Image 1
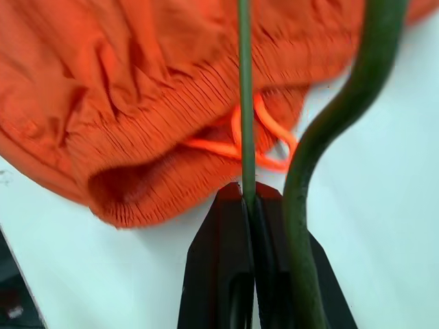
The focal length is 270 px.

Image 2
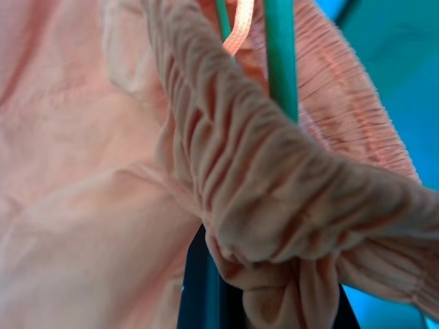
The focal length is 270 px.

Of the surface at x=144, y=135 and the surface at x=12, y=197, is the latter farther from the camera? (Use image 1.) yes
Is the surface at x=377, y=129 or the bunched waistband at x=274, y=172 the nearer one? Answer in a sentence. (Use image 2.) The bunched waistband at x=274, y=172 is the nearer one.
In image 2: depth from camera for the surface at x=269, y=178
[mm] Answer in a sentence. The depth is 72 mm.
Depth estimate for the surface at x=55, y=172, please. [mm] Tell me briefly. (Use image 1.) Around 126 mm.
